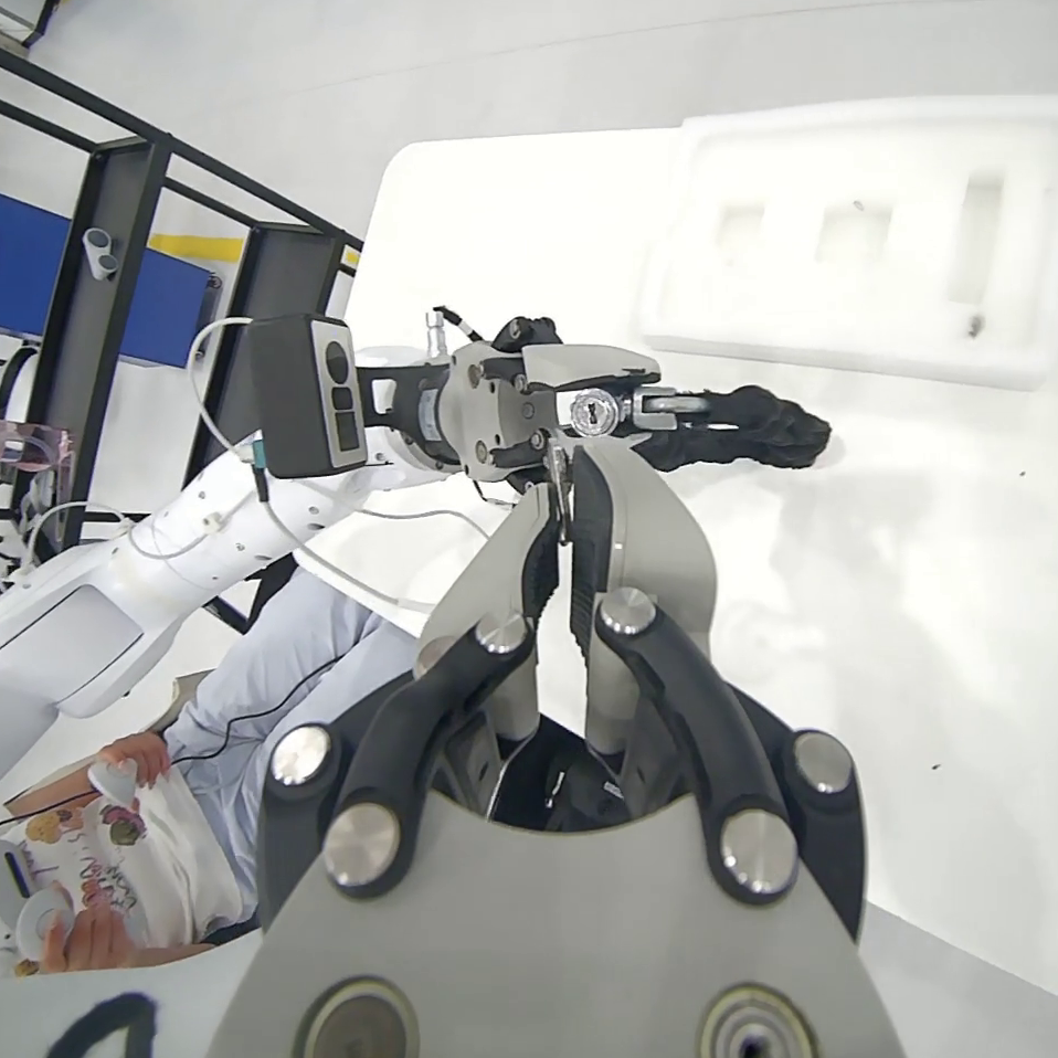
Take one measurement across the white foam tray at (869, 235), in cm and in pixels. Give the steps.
Physical size ≈ 21.2 cm
Edge pixels: (848, 368), (877, 100)
Size in the image = √((877 - 848)² + (368 - 100)²) = 270 px
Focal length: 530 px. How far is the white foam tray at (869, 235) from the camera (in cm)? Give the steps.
Depth = focal length × physical size / size in the image = 530 × 21.2 / 270 = 41.6 cm
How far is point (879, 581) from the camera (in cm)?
40.4
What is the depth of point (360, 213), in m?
1.634
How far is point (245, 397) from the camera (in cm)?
121.1
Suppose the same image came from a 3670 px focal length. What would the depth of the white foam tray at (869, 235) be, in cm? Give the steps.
Depth = focal length × physical size / size in the image = 3670 × 21.2 / 270 = 288.2 cm
